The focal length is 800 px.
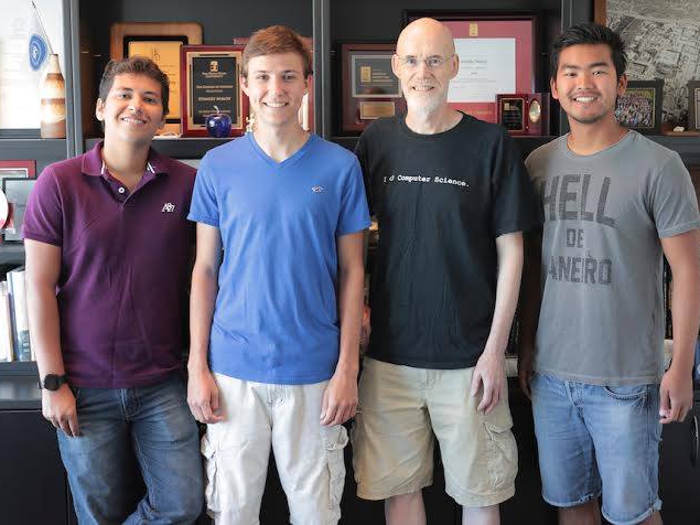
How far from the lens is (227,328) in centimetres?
197

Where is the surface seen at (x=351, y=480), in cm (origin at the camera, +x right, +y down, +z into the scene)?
(0, 67, 245)

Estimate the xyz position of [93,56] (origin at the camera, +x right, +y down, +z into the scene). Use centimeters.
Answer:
(-83, -66, 259)

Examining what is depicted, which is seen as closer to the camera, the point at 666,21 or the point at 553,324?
the point at 553,324

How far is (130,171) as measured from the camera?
7.04ft

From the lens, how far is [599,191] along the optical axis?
6.64 ft

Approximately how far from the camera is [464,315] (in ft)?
6.70

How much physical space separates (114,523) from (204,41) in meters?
1.55

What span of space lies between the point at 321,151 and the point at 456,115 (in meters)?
0.37

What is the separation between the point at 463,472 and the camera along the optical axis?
2070mm

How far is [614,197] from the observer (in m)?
2.01

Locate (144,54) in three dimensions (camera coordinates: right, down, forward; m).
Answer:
(-0.68, -0.69, 2.65)

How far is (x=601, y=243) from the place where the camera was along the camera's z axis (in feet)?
6.60

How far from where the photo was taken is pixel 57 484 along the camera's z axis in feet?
7.84

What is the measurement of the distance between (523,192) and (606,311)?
370 millimetres

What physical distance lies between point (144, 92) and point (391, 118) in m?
0.66

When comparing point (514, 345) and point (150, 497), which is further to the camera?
point (514, 345)

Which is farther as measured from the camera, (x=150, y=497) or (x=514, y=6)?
(x=514, y=6)

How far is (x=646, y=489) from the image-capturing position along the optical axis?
2.03 m

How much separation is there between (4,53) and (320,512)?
1.87 metres

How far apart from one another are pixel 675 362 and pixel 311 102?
1328 millimetres
